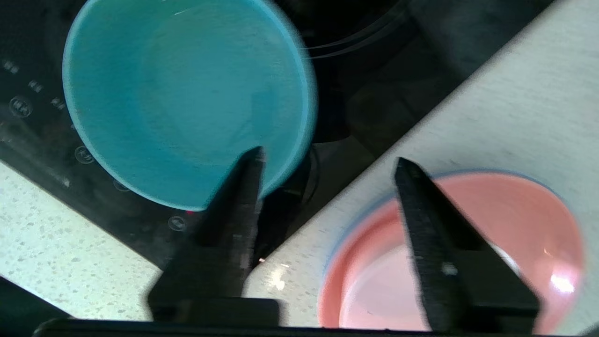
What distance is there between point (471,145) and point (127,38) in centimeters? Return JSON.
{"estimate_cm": 23.5}
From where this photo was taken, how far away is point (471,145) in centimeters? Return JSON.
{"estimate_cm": 22.0}
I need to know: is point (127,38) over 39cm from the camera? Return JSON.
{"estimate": false}
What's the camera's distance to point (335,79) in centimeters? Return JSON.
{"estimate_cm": 20.0}
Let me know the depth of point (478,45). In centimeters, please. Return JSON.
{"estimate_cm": 19.9}
